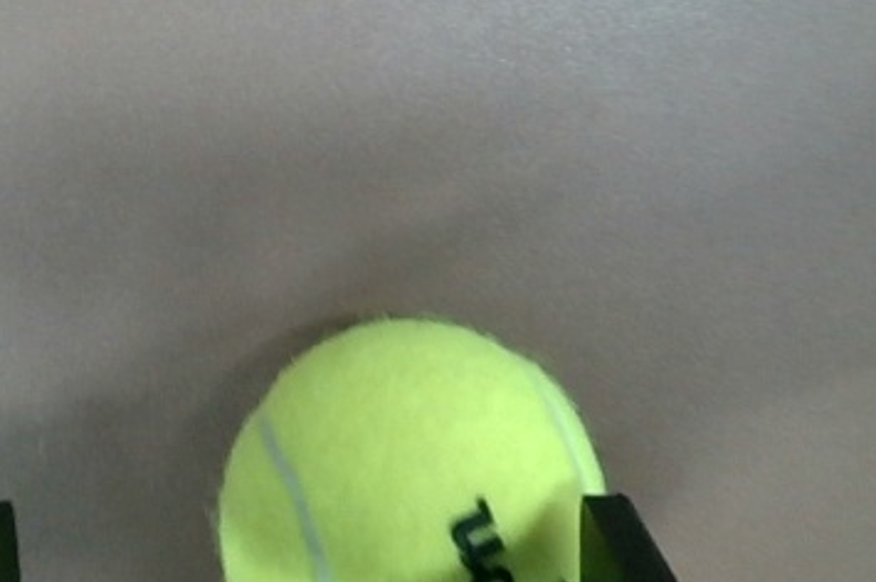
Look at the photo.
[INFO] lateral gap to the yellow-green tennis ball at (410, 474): 0.018 metres right
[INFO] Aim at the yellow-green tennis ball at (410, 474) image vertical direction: up
